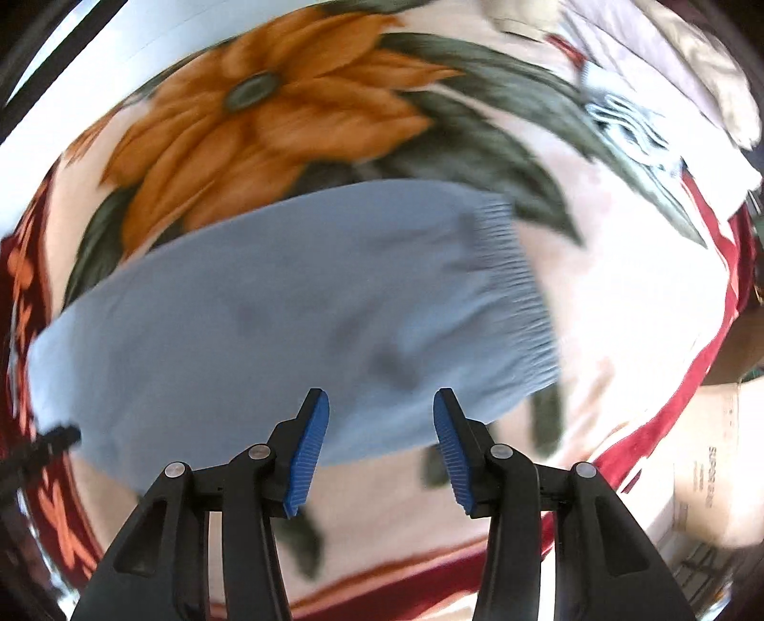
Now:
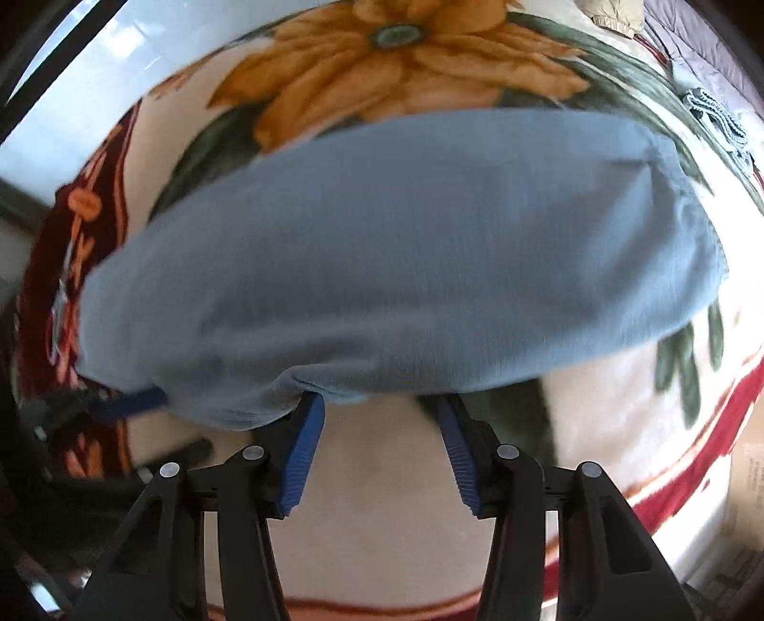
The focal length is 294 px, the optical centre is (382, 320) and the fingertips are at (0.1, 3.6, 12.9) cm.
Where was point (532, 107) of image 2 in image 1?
[324, 188]
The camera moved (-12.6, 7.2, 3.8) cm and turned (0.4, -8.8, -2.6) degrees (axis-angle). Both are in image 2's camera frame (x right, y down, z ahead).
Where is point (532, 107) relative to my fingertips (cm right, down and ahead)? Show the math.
Same point in image 1: (324, 188)
Lens distortion: too large to triangulate
Depth by eye ≈ 16.5 cm
Right of the camera ≈ 11.9 cm
Down from the camera ≈ -16.9 cm
From the fingertips = (right, down, depth) − fingertips = (11.9, -16.9, 16.5) − (0.1, 3.6, 12.9) = (11.8, -20.5, 3.6) cm
Would closing now pinch that exact spot? no
